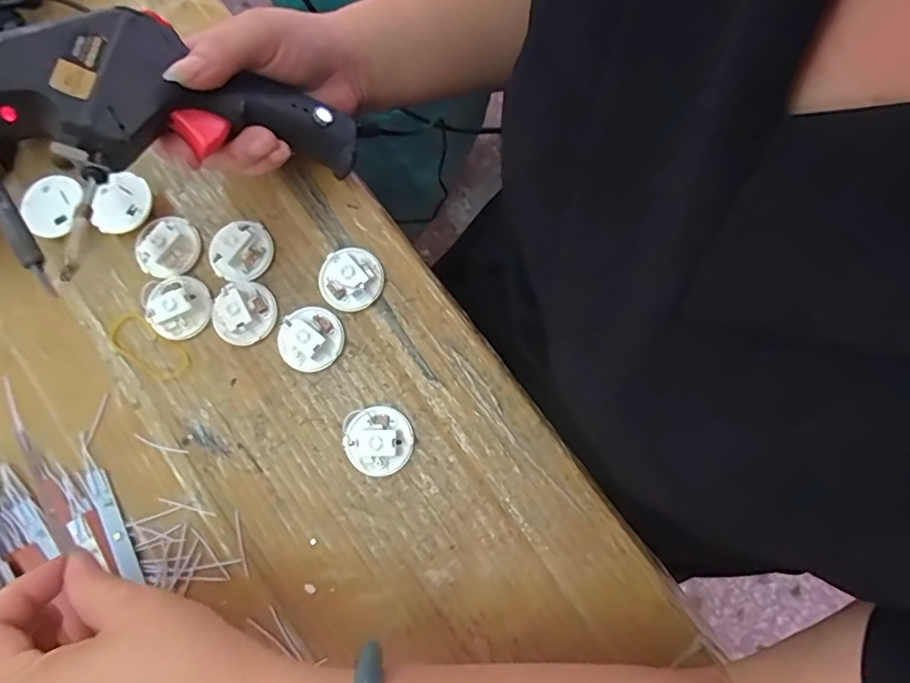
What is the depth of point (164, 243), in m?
0.325
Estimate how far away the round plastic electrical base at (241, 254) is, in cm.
33.0
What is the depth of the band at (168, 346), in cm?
33.0
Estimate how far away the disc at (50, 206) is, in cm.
33.1
